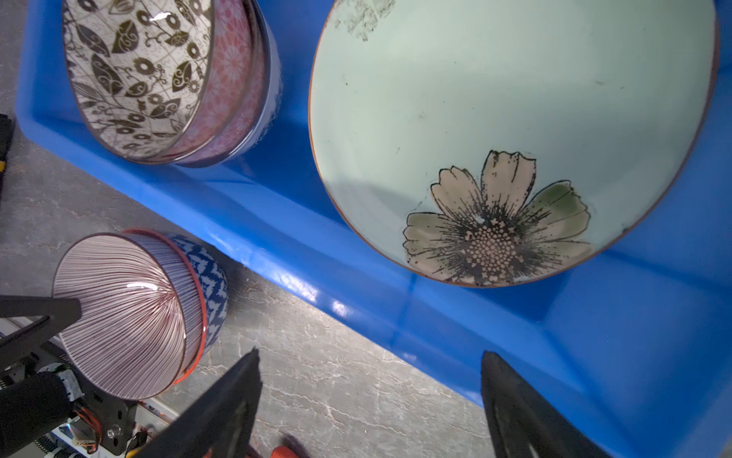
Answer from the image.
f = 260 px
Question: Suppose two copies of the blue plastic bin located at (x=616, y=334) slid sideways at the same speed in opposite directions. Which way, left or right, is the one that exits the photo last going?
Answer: left

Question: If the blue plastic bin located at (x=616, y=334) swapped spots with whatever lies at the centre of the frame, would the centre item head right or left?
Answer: right

